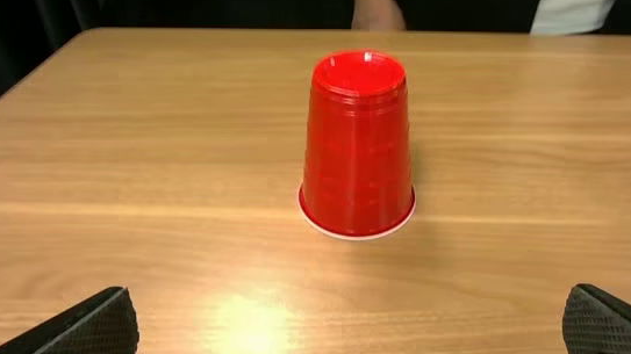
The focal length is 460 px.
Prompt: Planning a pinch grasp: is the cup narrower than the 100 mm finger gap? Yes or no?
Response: yes

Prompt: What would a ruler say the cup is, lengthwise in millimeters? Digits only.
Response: 136

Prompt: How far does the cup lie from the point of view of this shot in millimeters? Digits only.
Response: 318

